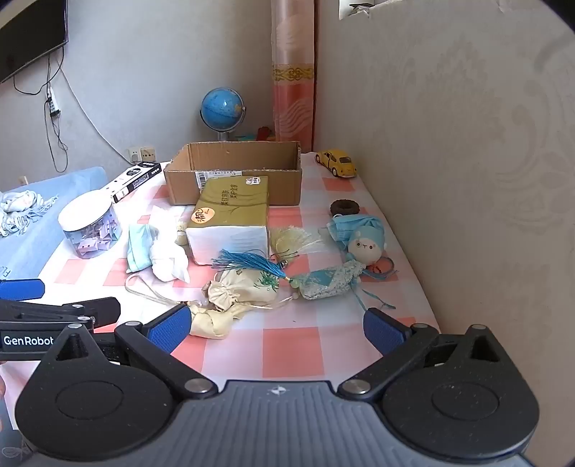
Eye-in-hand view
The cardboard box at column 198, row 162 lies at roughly 522 millimetres from the camera.
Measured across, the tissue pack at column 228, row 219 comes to 93 millimetres.
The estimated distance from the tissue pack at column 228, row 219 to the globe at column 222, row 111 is 978 millimetres.
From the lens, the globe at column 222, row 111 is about 1073 millimetres away.
